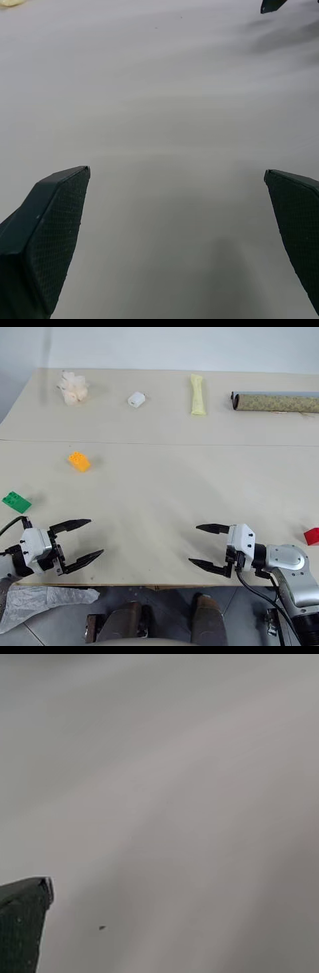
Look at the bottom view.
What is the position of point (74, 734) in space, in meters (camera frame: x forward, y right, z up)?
(0.194, -0.030, 0.027)

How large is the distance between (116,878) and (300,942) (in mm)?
50

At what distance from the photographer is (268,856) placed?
5.61 inches

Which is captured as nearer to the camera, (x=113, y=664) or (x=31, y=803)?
(x=31, y=803)

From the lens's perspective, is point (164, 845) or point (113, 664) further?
point (113, 664)

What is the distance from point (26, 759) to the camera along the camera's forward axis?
0.185 metres

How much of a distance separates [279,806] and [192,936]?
0.054 m

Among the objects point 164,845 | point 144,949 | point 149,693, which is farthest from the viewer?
point 149,693

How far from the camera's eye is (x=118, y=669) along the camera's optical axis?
0.758ft

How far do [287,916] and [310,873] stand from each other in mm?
16

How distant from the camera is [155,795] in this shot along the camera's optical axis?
16.6 cm

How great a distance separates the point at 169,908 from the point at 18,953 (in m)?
0.053

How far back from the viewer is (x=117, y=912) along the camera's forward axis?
131mm

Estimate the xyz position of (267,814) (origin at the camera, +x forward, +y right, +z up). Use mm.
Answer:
(156, 32, 0)

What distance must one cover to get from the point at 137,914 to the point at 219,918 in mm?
20

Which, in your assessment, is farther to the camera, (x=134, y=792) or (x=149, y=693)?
(x=149, y=693)

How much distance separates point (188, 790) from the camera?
0.167 metres

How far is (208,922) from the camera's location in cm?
12.7

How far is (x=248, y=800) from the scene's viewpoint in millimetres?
161

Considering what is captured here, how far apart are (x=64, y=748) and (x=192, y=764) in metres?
0.045

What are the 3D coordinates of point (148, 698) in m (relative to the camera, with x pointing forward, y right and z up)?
(0.211, -0.004, 0.044)

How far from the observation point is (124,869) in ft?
0.467

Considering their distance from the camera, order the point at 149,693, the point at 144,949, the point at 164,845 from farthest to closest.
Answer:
1. the point at 149,693
2. the point at 164,845
3. the point at 144,949
